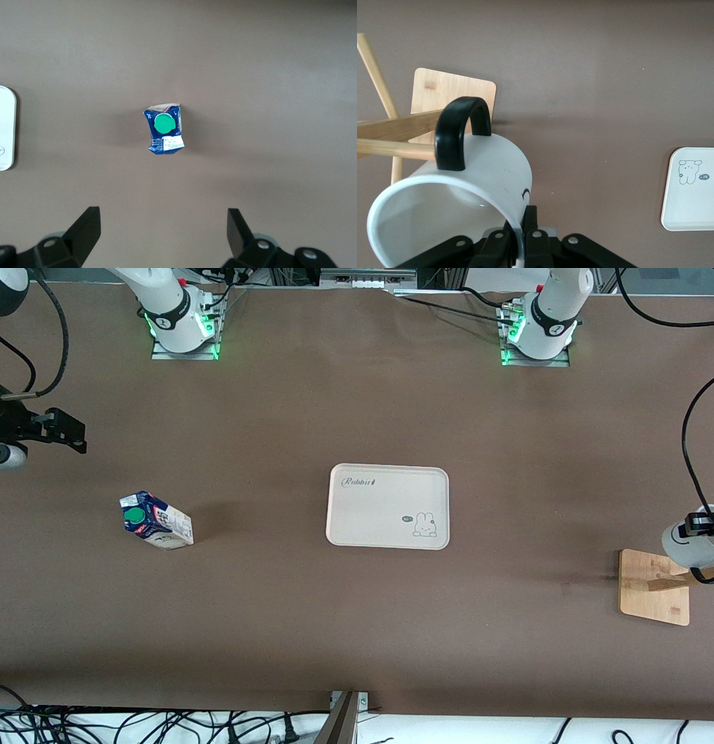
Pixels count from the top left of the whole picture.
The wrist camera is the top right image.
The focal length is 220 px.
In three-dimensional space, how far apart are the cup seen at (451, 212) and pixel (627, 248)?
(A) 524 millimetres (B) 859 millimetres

A

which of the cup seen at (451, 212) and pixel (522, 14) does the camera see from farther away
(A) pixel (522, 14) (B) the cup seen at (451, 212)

A

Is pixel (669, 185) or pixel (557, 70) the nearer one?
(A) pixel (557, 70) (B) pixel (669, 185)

A

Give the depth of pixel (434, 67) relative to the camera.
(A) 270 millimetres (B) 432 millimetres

B

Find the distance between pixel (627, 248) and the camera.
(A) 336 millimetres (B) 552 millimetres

B

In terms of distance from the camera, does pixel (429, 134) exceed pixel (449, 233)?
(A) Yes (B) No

A

